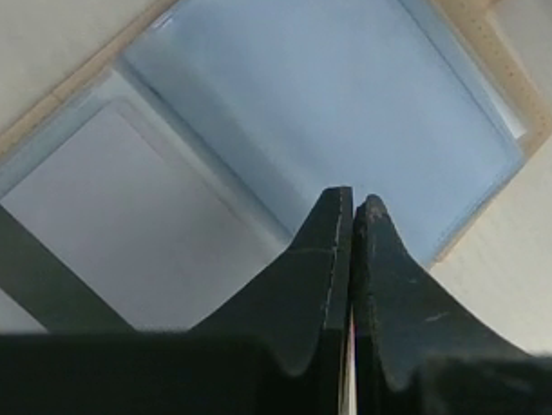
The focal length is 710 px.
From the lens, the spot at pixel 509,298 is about 21.5 cm away.
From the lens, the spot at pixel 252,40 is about 18.1 cm away.
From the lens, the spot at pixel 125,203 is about 18.1 cm away.
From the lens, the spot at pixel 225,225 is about 18.8 cm away.
